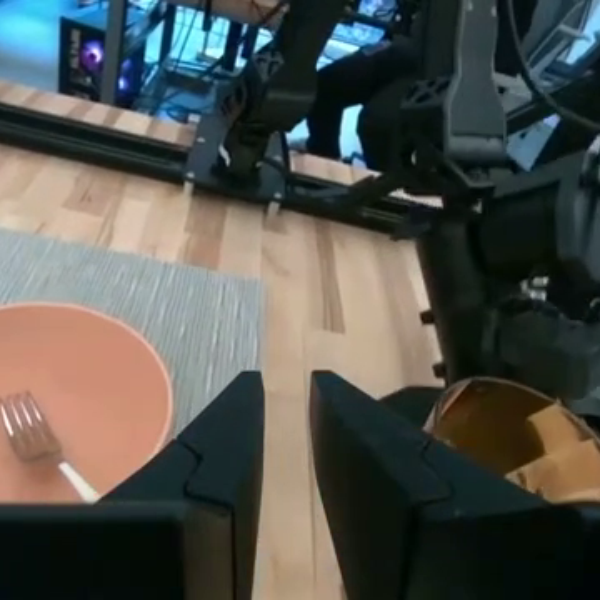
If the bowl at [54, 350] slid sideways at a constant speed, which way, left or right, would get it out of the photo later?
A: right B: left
A: right
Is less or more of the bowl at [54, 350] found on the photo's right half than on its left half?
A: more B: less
B: less
